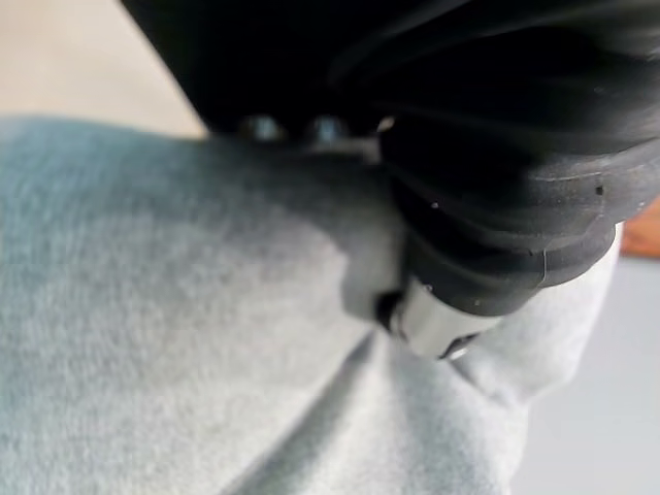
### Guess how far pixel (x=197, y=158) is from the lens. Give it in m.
Approximately 0.077 m.

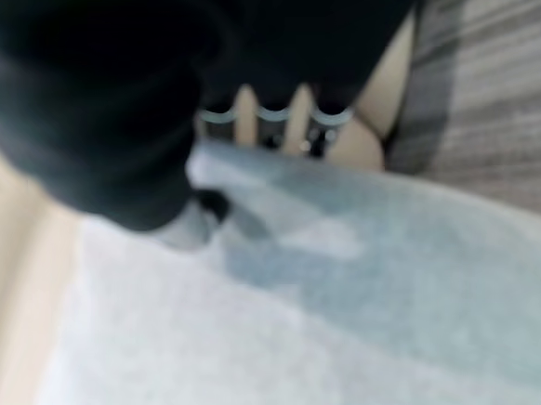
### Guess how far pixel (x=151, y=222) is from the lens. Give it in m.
Approximately 0.069 m.

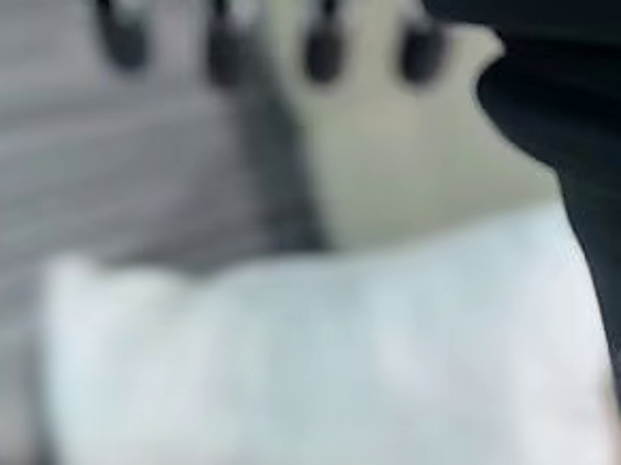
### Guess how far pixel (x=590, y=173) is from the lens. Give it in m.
Approximately 0.080 m.

